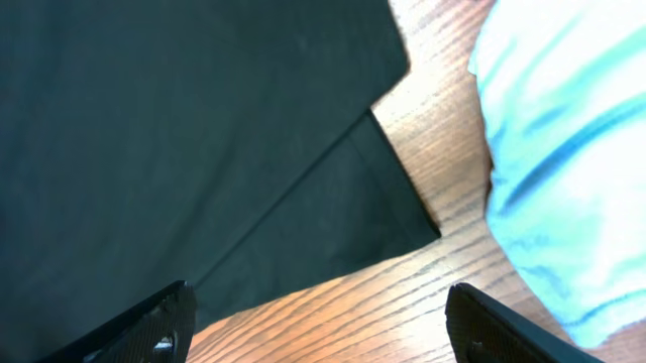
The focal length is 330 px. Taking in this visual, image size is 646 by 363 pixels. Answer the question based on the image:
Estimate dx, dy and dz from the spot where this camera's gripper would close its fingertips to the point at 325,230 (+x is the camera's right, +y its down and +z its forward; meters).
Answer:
(0.004, 0.001, 0.139)

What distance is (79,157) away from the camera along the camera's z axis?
0.295m

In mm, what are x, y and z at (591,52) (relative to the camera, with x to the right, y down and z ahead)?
(134, -63, 160)

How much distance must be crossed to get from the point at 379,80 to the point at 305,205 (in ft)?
0.322

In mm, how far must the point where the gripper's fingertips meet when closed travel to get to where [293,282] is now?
166

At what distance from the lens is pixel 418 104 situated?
19.6 centimetres

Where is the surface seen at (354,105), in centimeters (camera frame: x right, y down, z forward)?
(2.2, -4.7, 20.6)

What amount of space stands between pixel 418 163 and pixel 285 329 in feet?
0.573

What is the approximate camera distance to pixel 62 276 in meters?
0.348

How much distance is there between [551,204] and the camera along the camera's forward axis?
0.181 m

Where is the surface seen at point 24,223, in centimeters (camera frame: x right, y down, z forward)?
(-31.5, 4.6, 34.5)

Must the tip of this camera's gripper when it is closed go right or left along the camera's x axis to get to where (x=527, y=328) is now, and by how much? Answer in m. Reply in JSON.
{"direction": "right", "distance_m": 0.042}

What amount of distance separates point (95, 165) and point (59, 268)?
14.4 cm

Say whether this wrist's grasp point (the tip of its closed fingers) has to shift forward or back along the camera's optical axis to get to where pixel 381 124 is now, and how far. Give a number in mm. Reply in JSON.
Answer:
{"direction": "forward", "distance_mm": 111}

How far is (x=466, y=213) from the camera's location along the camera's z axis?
203 mm

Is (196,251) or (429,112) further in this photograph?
(196,251)

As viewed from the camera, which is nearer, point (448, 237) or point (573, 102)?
point (573, 102)

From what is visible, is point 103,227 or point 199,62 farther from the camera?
point 103,227

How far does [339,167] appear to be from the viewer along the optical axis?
21.9cm

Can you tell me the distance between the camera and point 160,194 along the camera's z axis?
274 mm

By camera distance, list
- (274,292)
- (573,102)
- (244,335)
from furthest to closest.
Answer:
1. (244,335)
2. (274,292)
3. (573,102)

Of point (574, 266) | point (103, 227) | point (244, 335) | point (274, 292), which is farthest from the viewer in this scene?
point (103, 227)

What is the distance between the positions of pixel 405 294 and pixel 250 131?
159mm

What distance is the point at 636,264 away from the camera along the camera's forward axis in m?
0.175

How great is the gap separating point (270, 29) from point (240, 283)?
19.4 cm

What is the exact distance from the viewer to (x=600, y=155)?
167 mm
